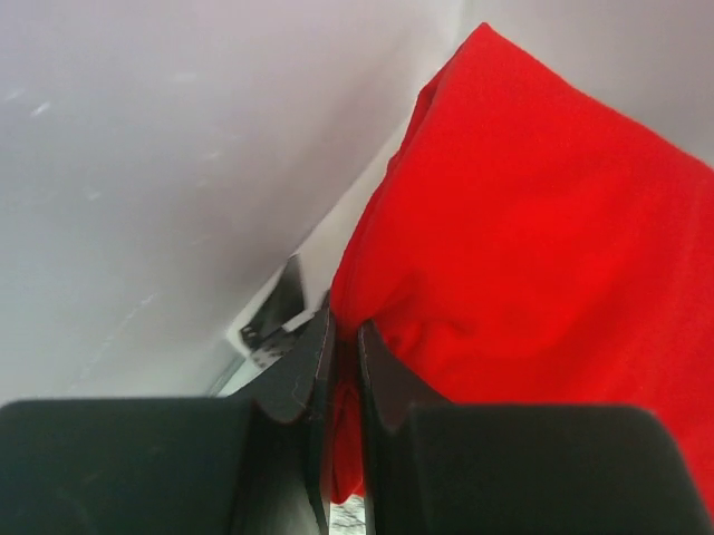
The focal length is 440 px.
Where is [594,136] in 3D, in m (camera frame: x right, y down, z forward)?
(0.104, -0.057, 0.183)

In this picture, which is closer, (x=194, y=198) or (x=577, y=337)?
(x=194, y=198)

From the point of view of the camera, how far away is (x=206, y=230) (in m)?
0.174

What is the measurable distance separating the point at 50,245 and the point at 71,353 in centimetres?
5.3

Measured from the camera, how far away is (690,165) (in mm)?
198

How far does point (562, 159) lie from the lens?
7.12 inches

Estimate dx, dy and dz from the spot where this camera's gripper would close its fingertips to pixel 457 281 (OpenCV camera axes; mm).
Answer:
(43, -14, 17)

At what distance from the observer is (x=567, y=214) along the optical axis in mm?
185

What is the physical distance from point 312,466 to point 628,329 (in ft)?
0.583

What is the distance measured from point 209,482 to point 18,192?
3.94 inches

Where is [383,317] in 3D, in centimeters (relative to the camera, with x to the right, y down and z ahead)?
(1.2, 1.5, 14.7)

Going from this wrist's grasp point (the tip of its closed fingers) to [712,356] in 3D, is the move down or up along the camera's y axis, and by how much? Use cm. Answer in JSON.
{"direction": "down", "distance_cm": 2.2}

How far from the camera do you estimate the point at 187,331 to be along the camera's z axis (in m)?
0.215

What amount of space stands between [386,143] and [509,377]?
0.533ft

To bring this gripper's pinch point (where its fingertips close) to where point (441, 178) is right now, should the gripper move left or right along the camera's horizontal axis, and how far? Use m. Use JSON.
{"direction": "right", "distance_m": 0.036}

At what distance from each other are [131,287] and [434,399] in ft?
0.400

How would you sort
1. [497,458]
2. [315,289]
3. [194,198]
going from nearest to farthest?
[497,458] < [194,198] < [315,289]

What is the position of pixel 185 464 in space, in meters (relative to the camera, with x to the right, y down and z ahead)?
(-0.012, 0.014, 0.031)

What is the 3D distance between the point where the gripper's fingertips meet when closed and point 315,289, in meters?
0.102

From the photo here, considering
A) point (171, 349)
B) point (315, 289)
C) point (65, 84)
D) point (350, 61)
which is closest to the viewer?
point (65, 84)

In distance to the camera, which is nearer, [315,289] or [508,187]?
[508,187]

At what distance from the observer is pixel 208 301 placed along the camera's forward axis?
0.213 meters

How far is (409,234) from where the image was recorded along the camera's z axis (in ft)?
0.503

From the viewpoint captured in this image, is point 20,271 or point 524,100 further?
point 524,100

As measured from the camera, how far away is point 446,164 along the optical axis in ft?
0.532

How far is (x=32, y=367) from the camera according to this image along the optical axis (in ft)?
0.460

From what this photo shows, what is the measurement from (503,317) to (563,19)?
15.4 cm
